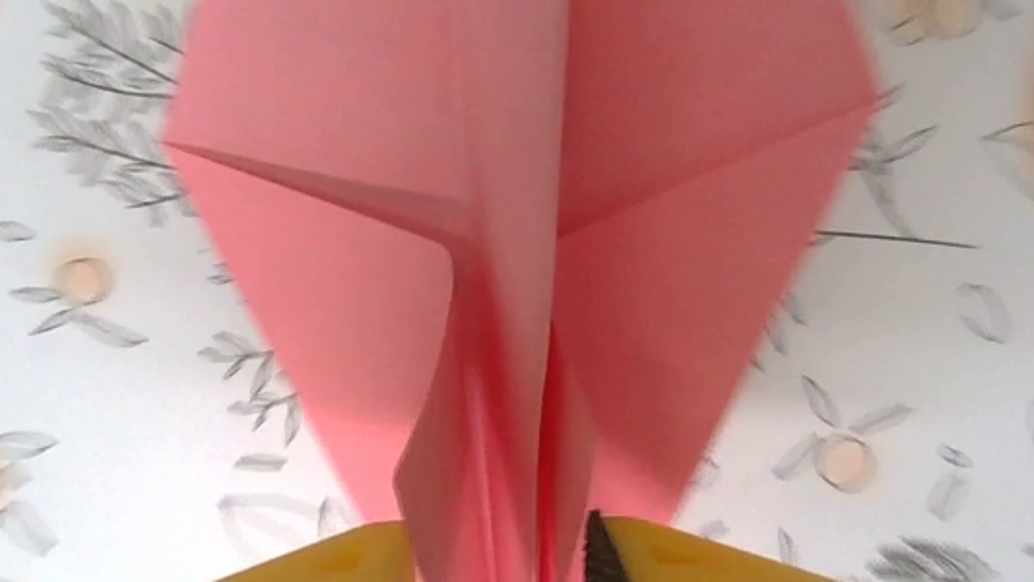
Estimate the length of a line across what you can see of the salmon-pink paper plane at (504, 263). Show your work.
Physical size ≈ 9.4 cm
Endpoints: (229, 263), (798, 263)
Apparent size = 798 - 229 = 569 px
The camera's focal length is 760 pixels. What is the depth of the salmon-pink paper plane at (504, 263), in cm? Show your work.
Depth = focal length · physical size / apparent size = 760 · 9.4 / 569 = 12.6 cm
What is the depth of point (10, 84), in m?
0.124
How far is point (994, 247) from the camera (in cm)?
12.5
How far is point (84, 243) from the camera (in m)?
0.126
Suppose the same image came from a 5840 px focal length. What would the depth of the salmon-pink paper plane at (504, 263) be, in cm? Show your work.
Depth = focal length · physical size / apparent size = 5840 · 9.4 / 569 = 96.5 cm
